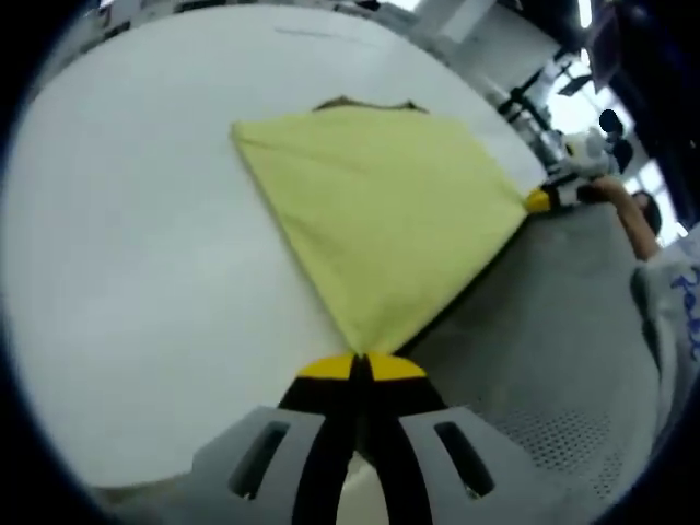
The distance between the lens and the dark strip located at (365, 104) is 23.9 cm.
From where the picture was taken, point (263, 293) is about 11.9 cm away.
Point (366, 307) appears at a camera distance of 13.0 cm.
distance from the dark strip located at (365, 104) to point (539, 226) is roughly 30.3 cm
Point (481, 368) sits 14.9 cm from the camera.
The depth of point (167, 339) is 8.7 cm.
The distance from the camera to point (539, 226) is 27.3 cm.
The depth offset of point (356, 147) relative to point (333, 303) is 6.4 cm.
